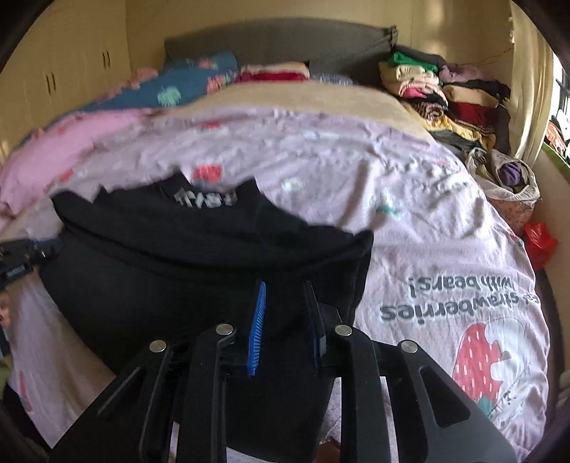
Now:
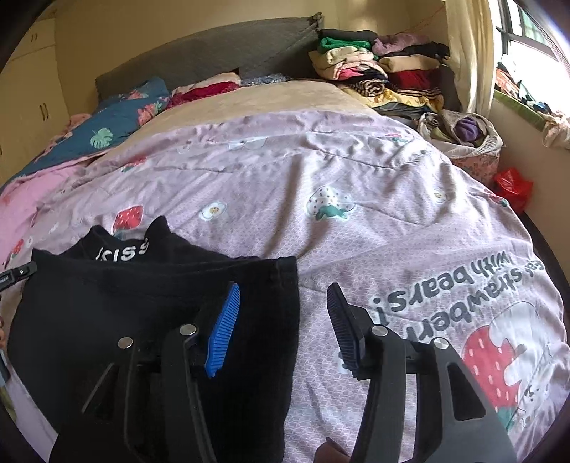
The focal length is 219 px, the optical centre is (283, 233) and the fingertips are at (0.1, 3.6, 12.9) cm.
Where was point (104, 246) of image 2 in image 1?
[186, 189]
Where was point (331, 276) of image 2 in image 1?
[383, 253]
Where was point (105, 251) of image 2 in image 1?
[189, 193]
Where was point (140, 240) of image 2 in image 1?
[225, 193]
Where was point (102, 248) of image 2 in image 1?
[184, 190]
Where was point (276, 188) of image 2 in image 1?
[346, 181]
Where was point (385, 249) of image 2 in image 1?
[422, 245]
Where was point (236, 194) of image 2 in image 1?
[313, 177]
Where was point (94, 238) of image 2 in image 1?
[176, 181]
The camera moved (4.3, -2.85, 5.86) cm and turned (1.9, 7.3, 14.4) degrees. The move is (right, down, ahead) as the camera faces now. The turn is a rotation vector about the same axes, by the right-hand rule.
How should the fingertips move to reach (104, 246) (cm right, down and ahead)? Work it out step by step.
Same point in image 1: (186, 189)
Lens distortion: too large to triangulate
Depth by eye ≈ 20.6 cm
Right of the camera ≈ -22.4 cm
Down from the camera ≈ 1.7 cm
From the fingertips = (right, down, depth) - fingertips = (-22.4, 1.7, 20.6) - (0.1, 3.6, 12.9) = (-22.5, -1.9, 7.7) cm
Would closing now pinch that exact spot? no
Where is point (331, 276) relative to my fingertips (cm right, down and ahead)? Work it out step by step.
Same point in image 1: (383, 253)
Lens distortion: small
Without the rotation = (383, 253) rotated by (-1.9, -7.3, -14.4) degrees = (354, 238)
Parallax in y = 238 - 276 = -38 px
Pixels from centre = 238 - 233 = 5 px
Depth = (focal length × move down - pixels from centre × move ahead) / parallax = (219 × (-2.85) - 5 × 5.86) / (-38) = (-624.15 - 29.3) / (-38) = -653.45 / (-38) = 17.2 cm
Right of the camera = (x - centre x) × depth / focal length = (331 - 283) × 17.2 / 219 = 3.8 cm
Down from the camera = (y - centre y) × depth / focal length = (276 - 233) × 17.2 / 219 = 3.4 cm
From the fingertips = (right, down, depth) - fingertips = (3.8, 3.4, 17.2) - (0.1, 3.6, 12.9) = (3.7, -0.2, 4.3) cm
Would closing now pinch that exact spot? no
